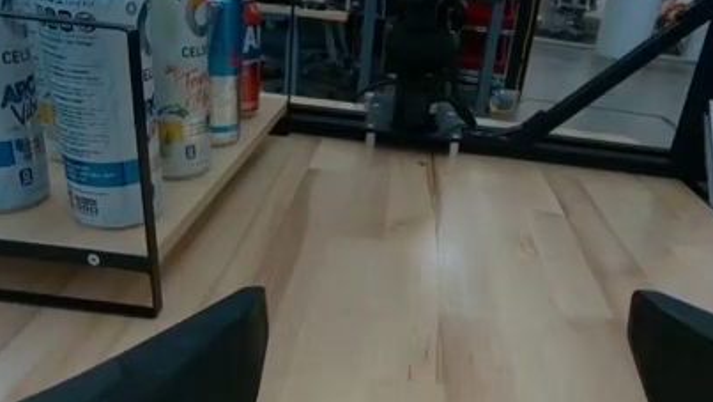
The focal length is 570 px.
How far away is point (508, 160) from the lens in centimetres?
73.6

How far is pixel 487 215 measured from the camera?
568mm

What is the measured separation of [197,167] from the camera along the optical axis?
0.472m

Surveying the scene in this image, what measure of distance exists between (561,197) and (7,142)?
1.697ft

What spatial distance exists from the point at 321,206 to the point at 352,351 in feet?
0.709

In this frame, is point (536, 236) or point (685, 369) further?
point (536, 236)

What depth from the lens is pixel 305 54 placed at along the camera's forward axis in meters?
3.596

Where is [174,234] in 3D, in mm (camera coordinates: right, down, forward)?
(-122, 23, 402)

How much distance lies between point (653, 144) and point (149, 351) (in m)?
0.906

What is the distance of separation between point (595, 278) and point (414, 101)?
1.143 ft

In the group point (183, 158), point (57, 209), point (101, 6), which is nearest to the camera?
point (101, 6)

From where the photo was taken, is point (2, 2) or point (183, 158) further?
point (183, 158)

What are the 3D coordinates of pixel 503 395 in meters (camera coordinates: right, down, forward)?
(0.088, 0.116, 0.330)

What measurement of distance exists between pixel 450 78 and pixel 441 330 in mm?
418

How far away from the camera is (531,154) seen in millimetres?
740

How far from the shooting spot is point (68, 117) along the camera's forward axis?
358mm

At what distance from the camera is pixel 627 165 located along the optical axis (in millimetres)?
737

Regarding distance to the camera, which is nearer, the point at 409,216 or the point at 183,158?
the point at 183,158

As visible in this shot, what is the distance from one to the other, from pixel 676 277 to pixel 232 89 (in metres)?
0.434

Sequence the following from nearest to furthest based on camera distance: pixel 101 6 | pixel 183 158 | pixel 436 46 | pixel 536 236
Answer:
pixel 101 6 → pixel 183 158 → pixel 536 236 → pixel 436 46

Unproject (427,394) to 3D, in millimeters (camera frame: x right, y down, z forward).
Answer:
(42, 113, 328)

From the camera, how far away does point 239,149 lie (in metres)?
0.551

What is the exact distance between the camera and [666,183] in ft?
2.337
